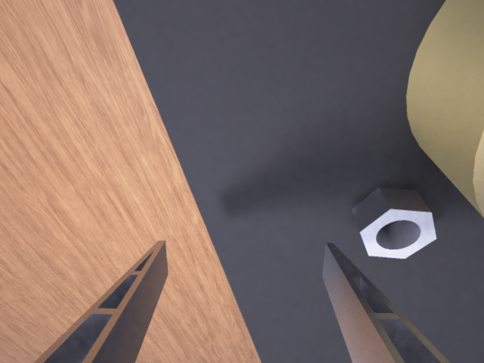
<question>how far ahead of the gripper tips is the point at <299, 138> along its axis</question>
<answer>2.3 centimeters</answer>
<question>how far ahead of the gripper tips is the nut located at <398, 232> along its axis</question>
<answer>2.8 centimeters</answer>
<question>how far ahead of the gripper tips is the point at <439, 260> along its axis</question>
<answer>4.2 centimeters</answer>
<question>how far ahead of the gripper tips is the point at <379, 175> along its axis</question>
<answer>2.6 centimeters</answer>
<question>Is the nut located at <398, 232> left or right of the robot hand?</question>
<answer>Right</answer>
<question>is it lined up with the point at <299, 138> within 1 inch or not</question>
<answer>No</answer>
